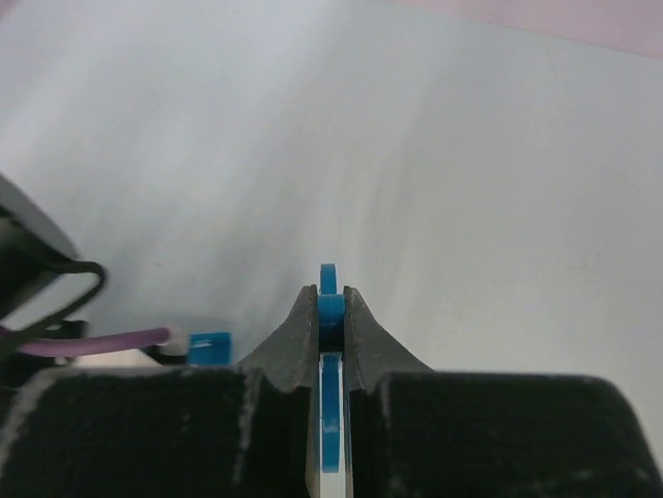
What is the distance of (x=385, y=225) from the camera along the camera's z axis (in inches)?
15.20

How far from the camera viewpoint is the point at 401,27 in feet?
1.67

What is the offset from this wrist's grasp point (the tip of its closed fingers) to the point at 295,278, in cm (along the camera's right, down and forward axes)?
(-3.1, 1.1, 21.5)

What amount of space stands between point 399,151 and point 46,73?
1.422 ft

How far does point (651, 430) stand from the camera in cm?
30.4

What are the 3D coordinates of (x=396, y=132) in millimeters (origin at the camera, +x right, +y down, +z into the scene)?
(69, -123, 435)

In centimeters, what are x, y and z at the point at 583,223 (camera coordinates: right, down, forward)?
(24.2, -2.2, 38.3)

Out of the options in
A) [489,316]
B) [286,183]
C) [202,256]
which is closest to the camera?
[489,316]

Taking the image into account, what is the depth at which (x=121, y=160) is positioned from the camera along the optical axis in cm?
42.7

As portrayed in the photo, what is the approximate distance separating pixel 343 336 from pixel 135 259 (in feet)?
1.10

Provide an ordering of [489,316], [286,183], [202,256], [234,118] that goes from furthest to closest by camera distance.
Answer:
1. [234,118]
2. [286,183]
3. [202,256]
4. [489,316]

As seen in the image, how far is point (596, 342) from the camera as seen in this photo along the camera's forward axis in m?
0.33

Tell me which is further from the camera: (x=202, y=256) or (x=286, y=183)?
(x=286, y=183)

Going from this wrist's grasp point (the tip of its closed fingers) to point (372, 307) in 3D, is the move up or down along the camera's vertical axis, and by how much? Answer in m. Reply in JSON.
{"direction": "down", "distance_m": 0.036}

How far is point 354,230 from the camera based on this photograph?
384 millimetres

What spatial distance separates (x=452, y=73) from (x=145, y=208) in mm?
372

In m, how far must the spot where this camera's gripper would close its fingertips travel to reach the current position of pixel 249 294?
0.22

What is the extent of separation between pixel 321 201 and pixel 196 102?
0.20 metres

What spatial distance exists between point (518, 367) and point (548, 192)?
0.18 m

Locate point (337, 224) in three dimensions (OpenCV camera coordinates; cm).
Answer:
(0.5, -2.1, 38.8)

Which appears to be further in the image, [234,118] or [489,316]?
[234,118]

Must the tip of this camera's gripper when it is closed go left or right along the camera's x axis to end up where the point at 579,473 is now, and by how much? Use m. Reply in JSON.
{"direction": "right", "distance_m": 0.020}

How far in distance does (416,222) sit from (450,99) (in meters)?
0.17

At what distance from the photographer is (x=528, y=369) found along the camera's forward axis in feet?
1.07

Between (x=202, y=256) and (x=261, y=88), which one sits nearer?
(x=202, y=256)

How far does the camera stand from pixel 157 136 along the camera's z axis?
440 mm

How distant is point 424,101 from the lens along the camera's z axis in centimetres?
45.4
